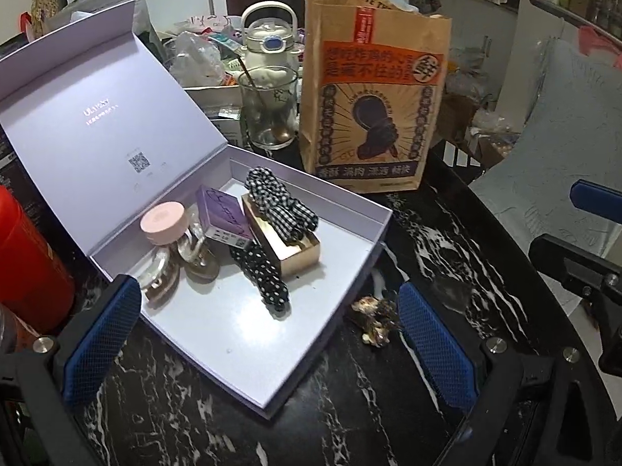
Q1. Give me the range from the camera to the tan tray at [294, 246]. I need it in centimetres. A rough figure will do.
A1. ~30 centimetres

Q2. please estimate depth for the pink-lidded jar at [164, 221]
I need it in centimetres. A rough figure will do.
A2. ~30 centimetres

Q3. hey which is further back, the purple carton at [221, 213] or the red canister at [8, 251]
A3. the purple carton

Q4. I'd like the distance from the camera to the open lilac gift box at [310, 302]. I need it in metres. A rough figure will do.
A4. ~0.29 metres

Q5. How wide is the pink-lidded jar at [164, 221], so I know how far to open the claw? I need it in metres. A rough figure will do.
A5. ~0.05 metres

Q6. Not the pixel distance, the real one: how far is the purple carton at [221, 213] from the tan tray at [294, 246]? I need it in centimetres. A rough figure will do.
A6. ~8 centimetres

